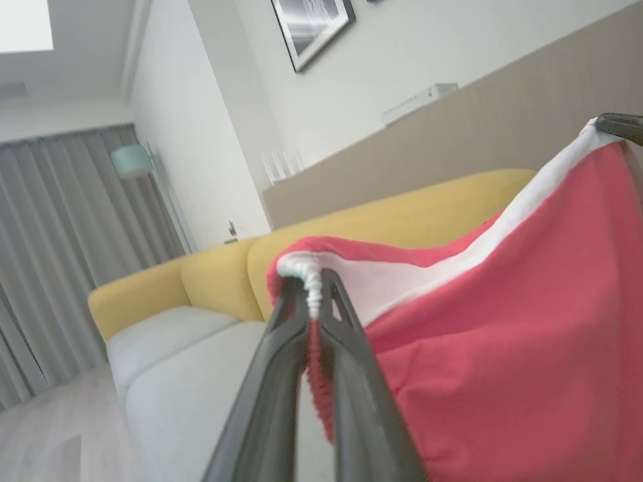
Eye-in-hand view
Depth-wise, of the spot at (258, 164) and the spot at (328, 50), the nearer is the spot at (328, 50).
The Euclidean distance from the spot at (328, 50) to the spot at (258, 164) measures 0.7 meters.
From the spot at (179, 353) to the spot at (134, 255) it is 2.3 meters.
